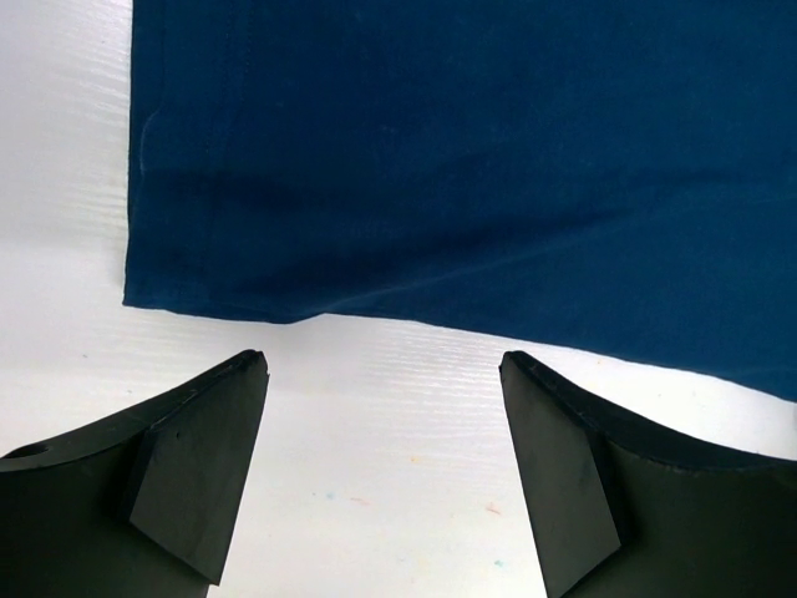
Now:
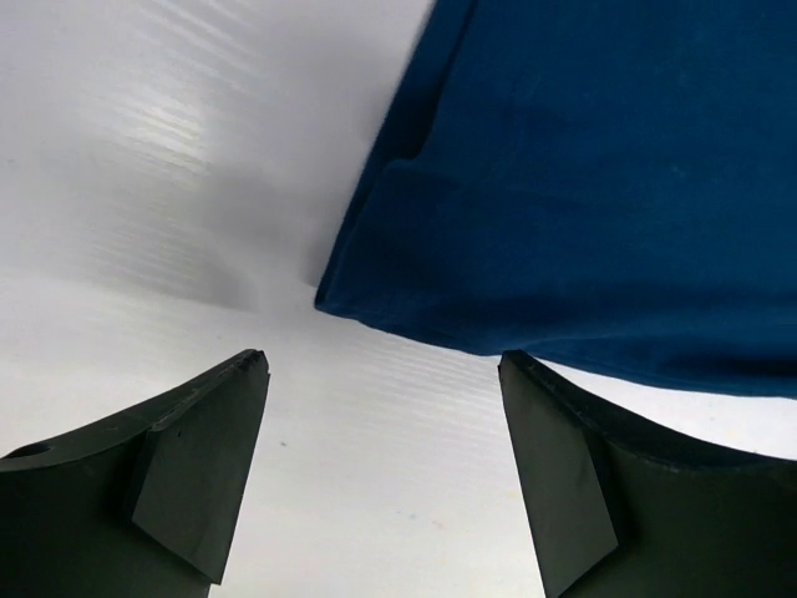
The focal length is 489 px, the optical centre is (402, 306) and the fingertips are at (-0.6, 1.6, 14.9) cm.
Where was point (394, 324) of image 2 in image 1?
[196, 307]
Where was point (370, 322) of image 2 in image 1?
[176, 308]
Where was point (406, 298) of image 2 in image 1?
[198, 282]
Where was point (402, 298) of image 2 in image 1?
[194, 283]
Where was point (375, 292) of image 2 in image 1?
[164, 281]
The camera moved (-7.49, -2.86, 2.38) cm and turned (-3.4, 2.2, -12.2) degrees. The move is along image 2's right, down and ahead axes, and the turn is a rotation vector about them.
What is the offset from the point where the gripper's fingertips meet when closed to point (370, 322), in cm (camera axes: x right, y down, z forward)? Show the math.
Same point in image 1: (176, 308)
Lens distortion: small
Corrected for the turn = (176, 308) rotated by (3.4, -2.2, 12.2) degrees = (160, 228)
Disparity in x = 160 - 370 = -210 px
Pixels from centre = 160 - 402 = -242 px
Depth = (focal length * move right - pixels from centre * move ahead) / disparity = (489 * (-7.49) - (-242) * 2.38) / (-210) = (-3662.61 - (-575.96)) / (-210) = -3086.65 / (-210) = 14.7 cm
Right of the camera = (x - centre x) * depth / focal length = (370 - 402) * 14.7 / 489 = -1.0 cm
Down from the camera = (y - centre y) * depth / focal length = (322 - 306) * 14.7 / 489 = 0.5 cm
From the fingertips = (right, down, depth) - fingertips = (-1.0, 0.5, 14.7) - (-0.6, 1.6, 14.9) = (-0.4, -1.1, -0.2) cm
Between the fingers? maybe
